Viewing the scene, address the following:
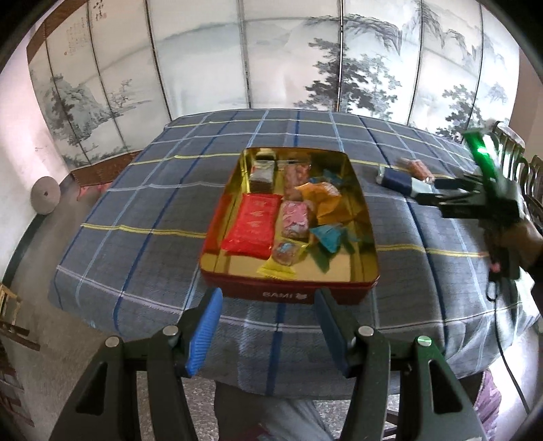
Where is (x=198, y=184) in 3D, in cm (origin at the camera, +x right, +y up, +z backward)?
(-12.7, 9.1, -35.9)

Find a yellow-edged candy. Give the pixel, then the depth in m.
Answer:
[283, 254], 0.226 m

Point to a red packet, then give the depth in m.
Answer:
(253, 226), 0.265 m

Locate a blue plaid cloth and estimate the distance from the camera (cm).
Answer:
(153, 204), 33.4 cm

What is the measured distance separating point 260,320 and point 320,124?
1.759 ft

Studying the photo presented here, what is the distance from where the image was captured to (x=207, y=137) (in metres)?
0.497

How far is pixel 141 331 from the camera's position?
19.3 cm

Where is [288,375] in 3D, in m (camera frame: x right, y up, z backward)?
(0.020, -0.137, -0.168)

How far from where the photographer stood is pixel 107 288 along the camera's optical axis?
22.8 centimetres

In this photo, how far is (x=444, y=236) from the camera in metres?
0.252

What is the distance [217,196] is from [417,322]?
339 mm

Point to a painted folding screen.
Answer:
(272,58)

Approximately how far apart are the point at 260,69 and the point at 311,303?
1.155m

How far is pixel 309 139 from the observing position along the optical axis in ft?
1.482

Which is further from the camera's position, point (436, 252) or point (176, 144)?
point (176, 144)

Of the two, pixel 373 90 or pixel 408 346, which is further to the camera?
pixel 373 90

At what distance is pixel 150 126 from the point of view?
1104 mm

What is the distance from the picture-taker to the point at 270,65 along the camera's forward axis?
0.833 m

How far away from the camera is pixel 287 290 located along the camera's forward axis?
18.9 centimetres

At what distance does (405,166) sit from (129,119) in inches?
61.73

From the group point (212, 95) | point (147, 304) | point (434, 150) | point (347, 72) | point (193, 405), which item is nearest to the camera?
point (147, 304)
